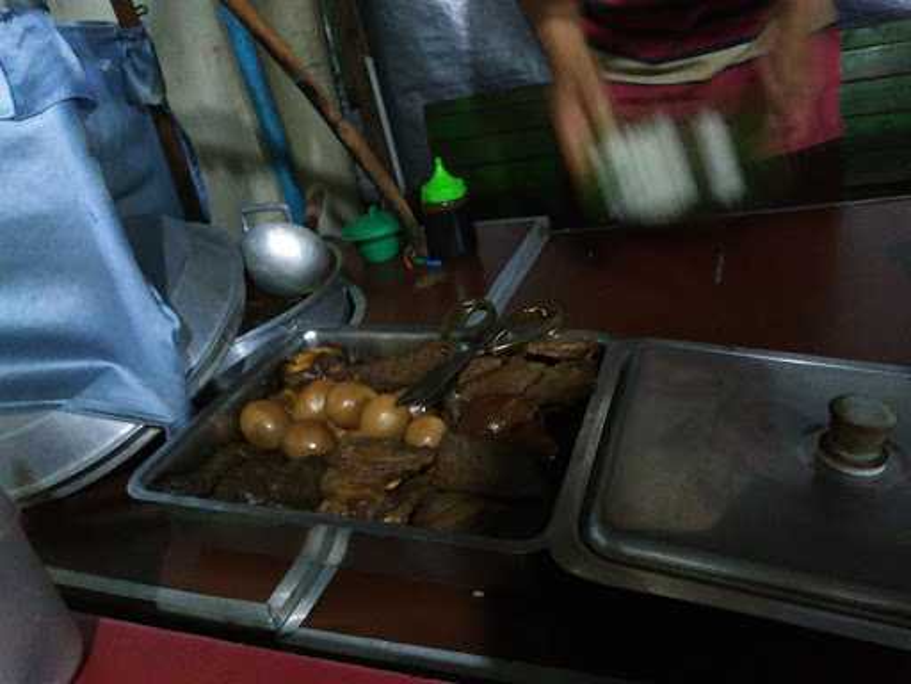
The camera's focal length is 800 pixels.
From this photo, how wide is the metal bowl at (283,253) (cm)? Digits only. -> 13.5
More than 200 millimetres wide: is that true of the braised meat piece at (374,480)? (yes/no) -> No
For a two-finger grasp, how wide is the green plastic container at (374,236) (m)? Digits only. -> 0.091
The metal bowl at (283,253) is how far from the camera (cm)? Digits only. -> 103.2
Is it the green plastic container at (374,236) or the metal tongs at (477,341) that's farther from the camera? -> green plastic container
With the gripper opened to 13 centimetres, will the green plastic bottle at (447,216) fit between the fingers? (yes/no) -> Yes
